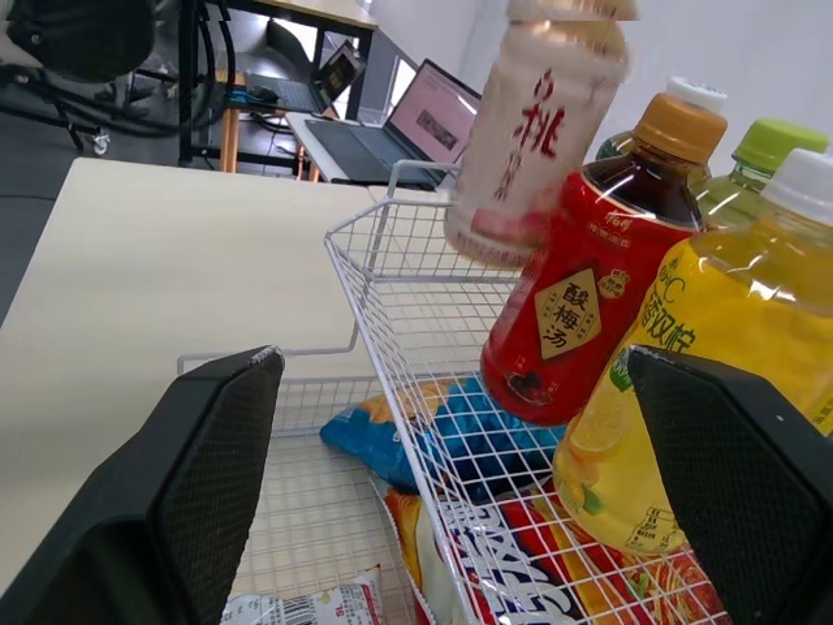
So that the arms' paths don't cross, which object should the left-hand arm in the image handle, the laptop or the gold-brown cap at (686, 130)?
The laptop.
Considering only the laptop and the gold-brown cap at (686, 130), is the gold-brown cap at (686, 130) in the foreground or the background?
The foreground.
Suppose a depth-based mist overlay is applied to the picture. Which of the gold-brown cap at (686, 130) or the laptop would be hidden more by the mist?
The laptop.
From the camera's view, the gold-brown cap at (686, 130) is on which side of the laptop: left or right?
Right.
